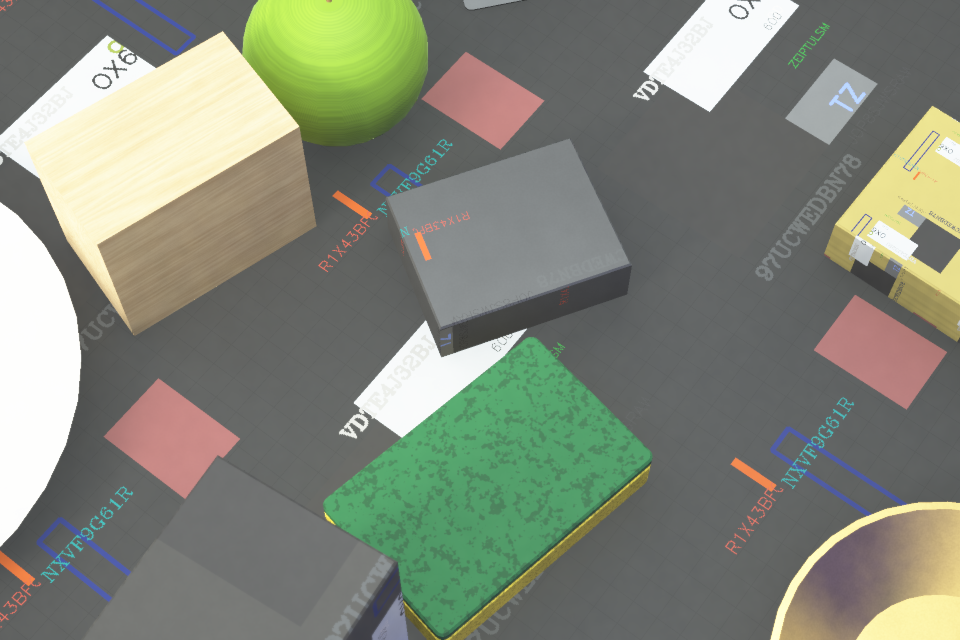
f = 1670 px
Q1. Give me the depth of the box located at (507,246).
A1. 70.7 cm

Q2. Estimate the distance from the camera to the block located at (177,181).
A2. 66.2 cm

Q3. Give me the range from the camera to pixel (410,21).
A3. 72.1 cm

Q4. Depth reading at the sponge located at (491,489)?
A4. 65.9 cm

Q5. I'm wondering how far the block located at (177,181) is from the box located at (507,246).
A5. 14.2 cm

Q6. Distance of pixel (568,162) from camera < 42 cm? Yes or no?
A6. No

